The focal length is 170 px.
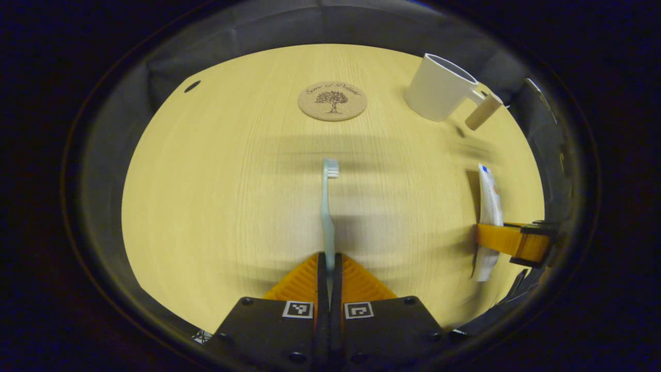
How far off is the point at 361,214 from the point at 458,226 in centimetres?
12.0

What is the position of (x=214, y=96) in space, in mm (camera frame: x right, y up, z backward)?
(-215, 192, -198)

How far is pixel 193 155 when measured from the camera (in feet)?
0.533

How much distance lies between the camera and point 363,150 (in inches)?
6.45

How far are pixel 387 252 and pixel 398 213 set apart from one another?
44 millimetres

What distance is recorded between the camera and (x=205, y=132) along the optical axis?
0.173 meters

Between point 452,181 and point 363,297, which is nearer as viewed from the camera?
point 363,297

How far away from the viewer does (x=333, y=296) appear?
77 mm

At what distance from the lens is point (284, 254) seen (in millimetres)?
134

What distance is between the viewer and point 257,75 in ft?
0.689

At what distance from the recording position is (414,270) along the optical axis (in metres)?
0.129

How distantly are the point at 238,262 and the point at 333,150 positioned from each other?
0.163 meters

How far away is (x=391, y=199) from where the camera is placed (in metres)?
0.149

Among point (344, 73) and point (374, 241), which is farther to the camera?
point (344, 73)

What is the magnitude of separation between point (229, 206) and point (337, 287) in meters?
0.134

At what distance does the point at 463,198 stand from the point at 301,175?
191mm

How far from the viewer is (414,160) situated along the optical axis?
162 mm

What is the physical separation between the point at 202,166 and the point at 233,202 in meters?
0.079

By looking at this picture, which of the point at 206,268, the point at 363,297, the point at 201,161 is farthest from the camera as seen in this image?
the point at 201,161

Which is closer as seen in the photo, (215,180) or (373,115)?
(215,180)

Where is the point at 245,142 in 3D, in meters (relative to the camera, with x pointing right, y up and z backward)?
(-0.100, 0.061, -0.166)

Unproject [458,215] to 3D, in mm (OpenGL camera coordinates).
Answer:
(147, -36, -144)

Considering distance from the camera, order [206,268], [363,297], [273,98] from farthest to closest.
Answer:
[273,98] → [206,268] → [363,297]
